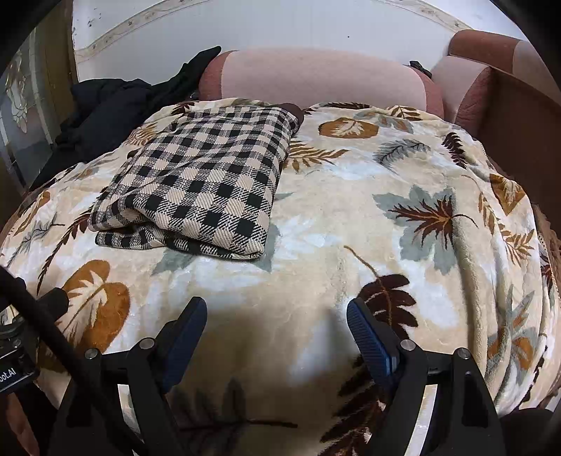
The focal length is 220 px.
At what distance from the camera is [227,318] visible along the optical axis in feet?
0.457

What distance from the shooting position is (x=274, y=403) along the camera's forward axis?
0.100 meters

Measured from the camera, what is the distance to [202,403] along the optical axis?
98 mm

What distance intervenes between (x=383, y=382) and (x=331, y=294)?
90 mm

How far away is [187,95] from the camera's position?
0.536 metres

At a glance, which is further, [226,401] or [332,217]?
[332,217]

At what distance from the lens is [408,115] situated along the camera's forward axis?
1.485ft

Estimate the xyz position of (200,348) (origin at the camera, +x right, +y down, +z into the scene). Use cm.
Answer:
(-5.0, 7.1, 12.3)

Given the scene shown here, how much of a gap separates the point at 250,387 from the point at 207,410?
3.2cm

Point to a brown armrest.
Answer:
(519, 133)

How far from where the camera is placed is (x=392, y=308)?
13.7cm

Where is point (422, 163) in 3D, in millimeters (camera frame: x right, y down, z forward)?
(249, -133, 292)

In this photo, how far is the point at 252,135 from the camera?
233mm

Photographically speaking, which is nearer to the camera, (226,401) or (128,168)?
(226,401)

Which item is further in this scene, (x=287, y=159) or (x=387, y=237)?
(x=287, y=159)

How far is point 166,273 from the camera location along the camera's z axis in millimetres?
164

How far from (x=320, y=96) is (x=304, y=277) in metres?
0.563

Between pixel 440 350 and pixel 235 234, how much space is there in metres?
0.178

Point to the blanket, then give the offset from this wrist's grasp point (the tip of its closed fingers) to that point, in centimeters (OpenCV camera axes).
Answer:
(386, 210), offset (11.9, -7.0, 8.6)
